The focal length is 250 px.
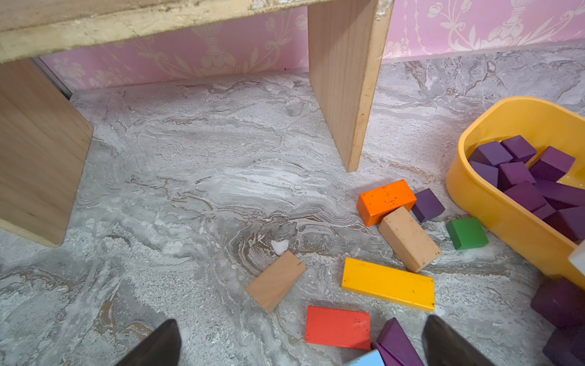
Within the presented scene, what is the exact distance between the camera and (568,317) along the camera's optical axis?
21.1 cm

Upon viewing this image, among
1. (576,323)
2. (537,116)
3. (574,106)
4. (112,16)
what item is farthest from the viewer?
(574,106)

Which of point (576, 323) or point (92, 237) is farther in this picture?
point (92, 237)

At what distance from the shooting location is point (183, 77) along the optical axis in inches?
19.84

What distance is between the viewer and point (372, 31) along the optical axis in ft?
0.630

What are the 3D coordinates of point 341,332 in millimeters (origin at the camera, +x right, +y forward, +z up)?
(46, 227, -130)

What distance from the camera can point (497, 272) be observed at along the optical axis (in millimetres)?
255

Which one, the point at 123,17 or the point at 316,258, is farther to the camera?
the point at 316,258

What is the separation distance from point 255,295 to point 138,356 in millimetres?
174

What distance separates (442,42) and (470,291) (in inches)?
17.30

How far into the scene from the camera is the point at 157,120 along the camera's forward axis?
0.428m

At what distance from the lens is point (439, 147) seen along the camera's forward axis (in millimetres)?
349

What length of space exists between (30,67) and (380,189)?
465 millimetres

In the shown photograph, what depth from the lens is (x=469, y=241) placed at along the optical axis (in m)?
0.261

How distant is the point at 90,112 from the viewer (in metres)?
0.451

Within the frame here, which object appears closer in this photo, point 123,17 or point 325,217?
point 123,17

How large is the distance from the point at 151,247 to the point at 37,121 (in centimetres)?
20.9

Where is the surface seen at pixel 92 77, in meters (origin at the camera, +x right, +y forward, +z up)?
(-0.385, 0.498, 0.190)

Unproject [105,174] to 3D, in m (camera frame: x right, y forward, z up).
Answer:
(-0.272, 0.373, 0.011)

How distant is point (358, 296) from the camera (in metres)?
0.255

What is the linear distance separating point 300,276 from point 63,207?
1.038 feet

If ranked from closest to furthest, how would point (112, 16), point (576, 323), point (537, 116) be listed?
1. point (112, 16)
2. point (576, 323)
3. point (537, 116)

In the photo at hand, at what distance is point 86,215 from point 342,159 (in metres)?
0.349
